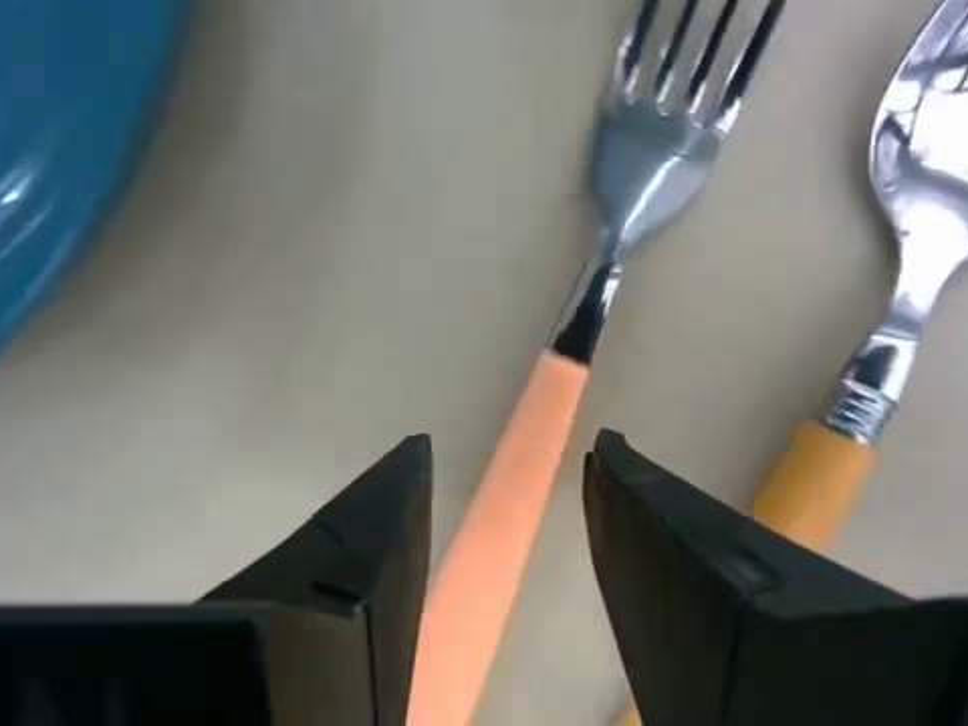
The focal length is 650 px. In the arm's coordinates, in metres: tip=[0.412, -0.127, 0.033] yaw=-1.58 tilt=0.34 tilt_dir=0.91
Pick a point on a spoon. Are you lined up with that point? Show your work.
Spoon: at (948, 164)
Where the gripper would land: (544, 444)
Gap right in the picture ≈ 0.067 m
Gap up in the picture ≈ 0.053 m
Picture right, in the arm's axes = (cos(yaw), sin(yaw)) = (cos(-1.58), sin(-1.58)) = (-0.009, -1.000)
Picture up, in the arm's axes = (-sin(yaw), cos(yaw)) = (1.000, -0.009)
Move = gap right × picture right + gap up × picture up = 0.067 × (-0.009, -1.000) + 0.053 × (1.000, -0.009) = (0.052, -0.067) m
New position = tip + move = (0.412, -0.127) + (0.052, -0.067) = (0.464, -0.194) m
Length of the move = √(0.052² + (-0.067)²) = 0.085 m
Lined up (within 0.02 m)? 0.085 ≥ 0.02, so no
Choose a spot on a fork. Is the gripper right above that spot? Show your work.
Fork: at (595, 303)
Where the gripper would land: (544, 444)
Gap right in the picture ≈ 0.009 m
Gap up in the picture ≈ 0.027 m
Picture right, in the arm's axes = (cos(yaw), sin(yaw)) = (cos(-1.58), sin(-1.58)) = (-0.009, -1.000)
Picture up, in the arm's axes = (-sin(yaw), cos(yaw)) = (1.000, -0.009)
Move = gap right × picture right + gap up × picture up = 0.009 × (-0.009, -1.000) + 0.027 × (1.000, -0.009) = (0.027, -0.009) m
New position = tip + move = (0.412, -0.127) + (0.027, -0.009) = (0.439, -0.136) m
Length of the move = √(0.027² + (-0.009)²) = 0.028 m
Lined up (within 0.02 m)? 0.028 ≥ 0.02, so no
